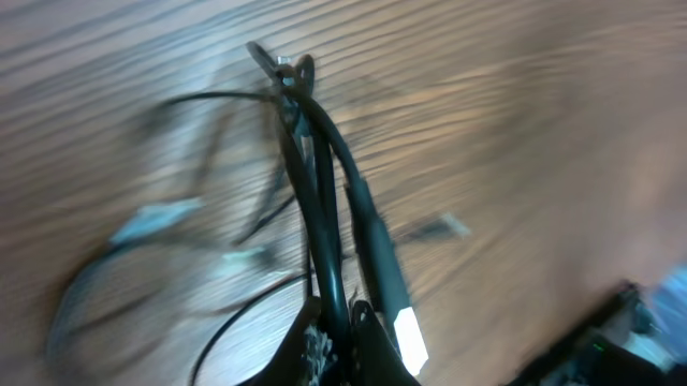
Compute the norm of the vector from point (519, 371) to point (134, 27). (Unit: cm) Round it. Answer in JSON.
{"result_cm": 52}
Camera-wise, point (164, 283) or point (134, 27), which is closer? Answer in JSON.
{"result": "point (134, 27)"}
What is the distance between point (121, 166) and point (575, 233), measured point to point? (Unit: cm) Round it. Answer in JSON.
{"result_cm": 48}
